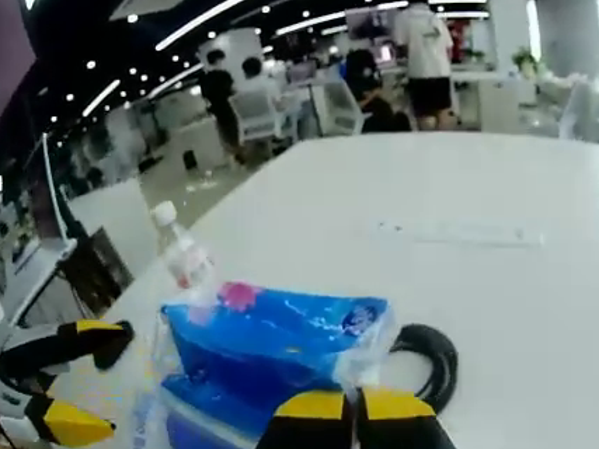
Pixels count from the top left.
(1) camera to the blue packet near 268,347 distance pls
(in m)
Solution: 0.119 m
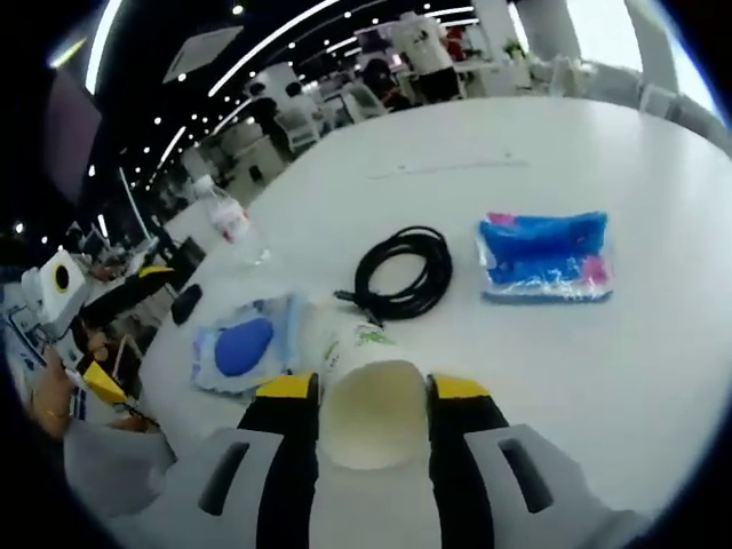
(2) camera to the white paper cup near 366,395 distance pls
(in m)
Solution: 0.089 m
